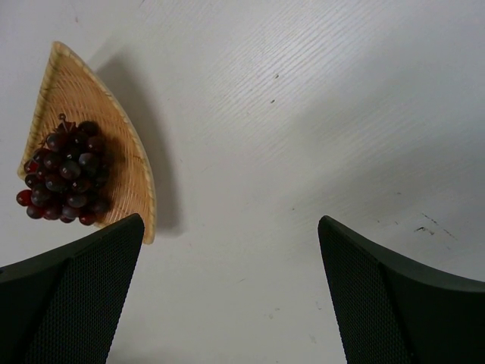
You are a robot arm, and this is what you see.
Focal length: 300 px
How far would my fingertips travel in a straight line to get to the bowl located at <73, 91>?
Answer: 29 cm
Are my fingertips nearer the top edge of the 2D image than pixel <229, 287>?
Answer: yes
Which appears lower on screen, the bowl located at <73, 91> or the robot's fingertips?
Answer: the robot's fingertips
